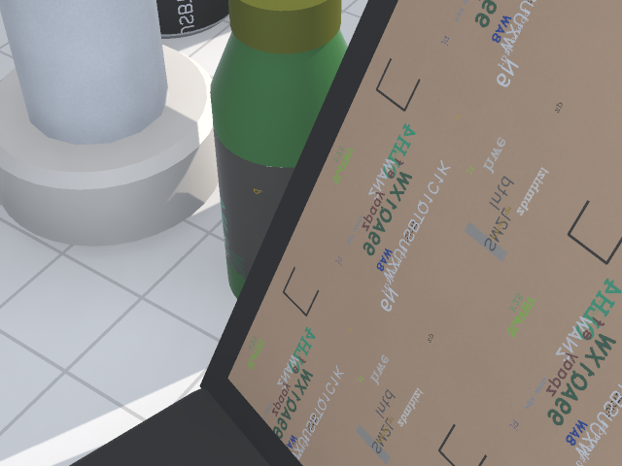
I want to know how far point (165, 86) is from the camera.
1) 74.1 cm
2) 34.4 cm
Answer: 2)
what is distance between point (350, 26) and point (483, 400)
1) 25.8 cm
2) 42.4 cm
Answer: 1)
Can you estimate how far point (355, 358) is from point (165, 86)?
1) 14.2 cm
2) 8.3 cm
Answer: 1)
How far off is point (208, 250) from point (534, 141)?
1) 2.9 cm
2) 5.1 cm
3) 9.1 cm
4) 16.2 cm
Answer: 4)
